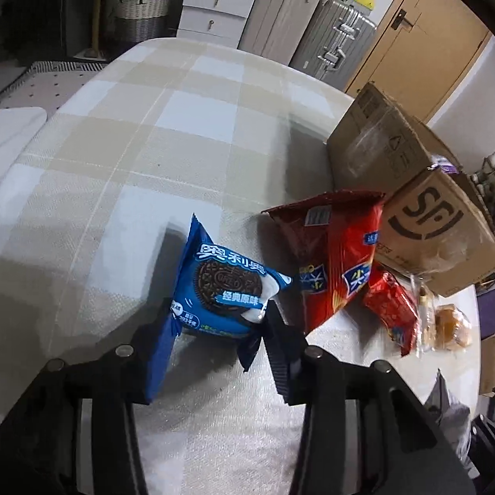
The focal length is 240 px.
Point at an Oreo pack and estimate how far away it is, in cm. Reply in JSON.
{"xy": [222, 292], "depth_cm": 11.0}
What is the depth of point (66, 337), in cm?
11.8
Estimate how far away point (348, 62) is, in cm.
97.0
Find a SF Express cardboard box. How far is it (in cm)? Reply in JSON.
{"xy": [400, 165], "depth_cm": 13.4}
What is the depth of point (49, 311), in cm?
12.1
